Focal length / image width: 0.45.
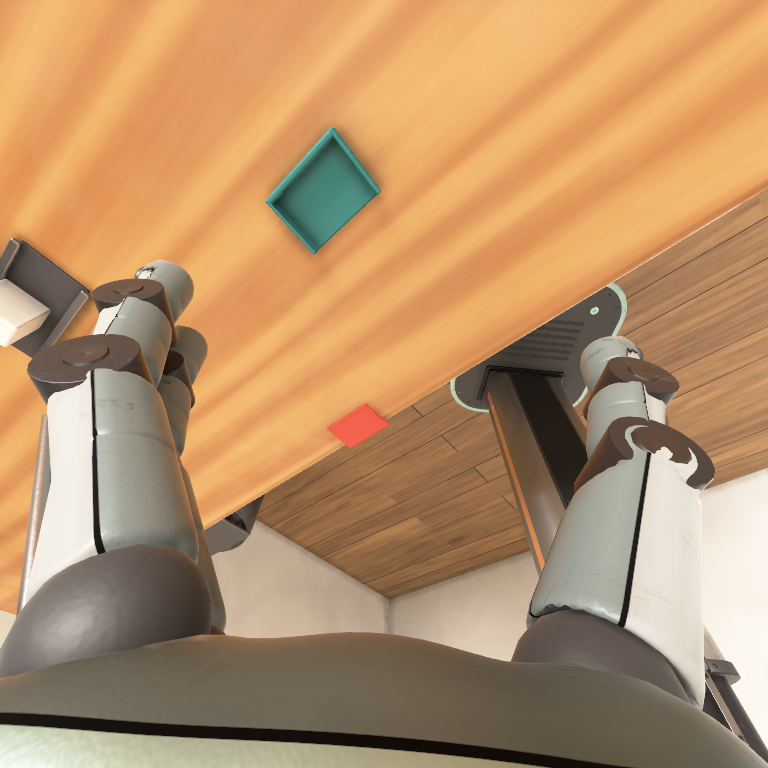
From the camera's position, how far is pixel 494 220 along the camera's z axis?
284 millimetres

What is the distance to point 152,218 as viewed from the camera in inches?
11.53

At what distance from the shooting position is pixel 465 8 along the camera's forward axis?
0.217 m

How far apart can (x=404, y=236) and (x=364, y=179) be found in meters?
0.051

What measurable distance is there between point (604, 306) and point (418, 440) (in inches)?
35.21

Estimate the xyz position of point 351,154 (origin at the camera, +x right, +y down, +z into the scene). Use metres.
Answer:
(-0.022, -0.157, 0.251)

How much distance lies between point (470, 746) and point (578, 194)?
1.071 ft

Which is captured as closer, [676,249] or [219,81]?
[219,81]

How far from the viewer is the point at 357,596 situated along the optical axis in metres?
2.272

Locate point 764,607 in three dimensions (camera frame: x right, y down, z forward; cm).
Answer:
(140.8, 82.7, 135.3)

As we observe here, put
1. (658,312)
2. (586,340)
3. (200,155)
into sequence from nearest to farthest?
(200,155)
(586,340)
(658,312)

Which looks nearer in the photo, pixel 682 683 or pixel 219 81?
pixel 682 683

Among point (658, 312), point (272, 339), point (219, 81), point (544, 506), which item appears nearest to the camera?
point (219, 81)

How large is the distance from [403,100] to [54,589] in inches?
11.70

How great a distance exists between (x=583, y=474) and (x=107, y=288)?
0.128m

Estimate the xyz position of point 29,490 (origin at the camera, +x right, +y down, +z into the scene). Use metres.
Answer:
(-0.494, 0.149, 0.510)

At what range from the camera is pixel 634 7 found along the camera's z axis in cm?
21.4

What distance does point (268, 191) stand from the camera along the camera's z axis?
27.8 cm

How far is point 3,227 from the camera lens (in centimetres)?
30.2

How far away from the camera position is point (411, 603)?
234.4 centimetres

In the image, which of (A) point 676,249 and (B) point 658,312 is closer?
(A) point 676,249

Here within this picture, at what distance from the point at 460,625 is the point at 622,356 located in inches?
94.17

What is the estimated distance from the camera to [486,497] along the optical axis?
1.805 metres
